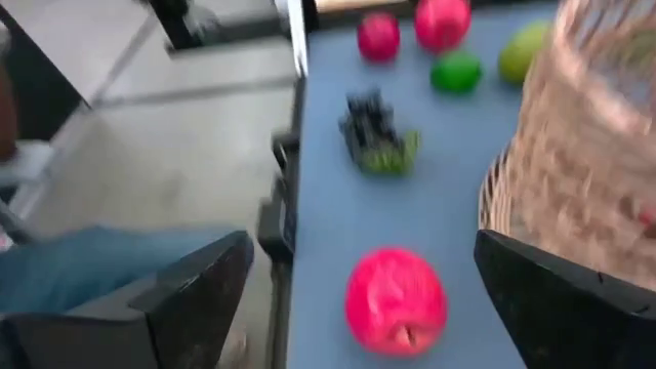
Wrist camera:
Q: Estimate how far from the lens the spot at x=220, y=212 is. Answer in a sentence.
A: The distance between the lens and the spot at x=220, y=212 is 4.7 feet.
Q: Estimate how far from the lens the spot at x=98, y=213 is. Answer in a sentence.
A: The distance between the lens and the spot at x=98, y=213 is 5.0 feet.
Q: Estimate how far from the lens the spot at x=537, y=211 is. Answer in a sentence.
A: The distance between the lens and the spot at x=537, y=211 is 0.8 feet.
